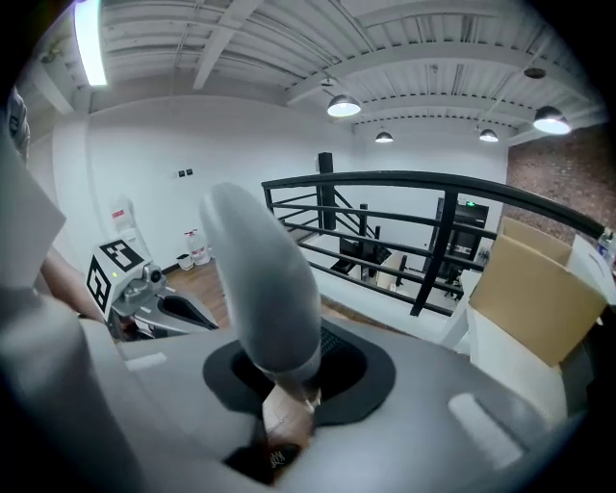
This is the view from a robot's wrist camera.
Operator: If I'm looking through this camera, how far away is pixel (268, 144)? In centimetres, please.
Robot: Roughly 252.8cm
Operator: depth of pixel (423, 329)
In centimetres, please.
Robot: Roughly 71.7cm
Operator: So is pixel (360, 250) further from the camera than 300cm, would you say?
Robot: Yes
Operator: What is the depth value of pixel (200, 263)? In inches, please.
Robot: Roughly 79.4in
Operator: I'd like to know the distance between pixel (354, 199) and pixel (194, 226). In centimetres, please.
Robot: Roughly 493.8cm
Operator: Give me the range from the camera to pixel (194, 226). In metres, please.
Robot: Roughly 2.028m
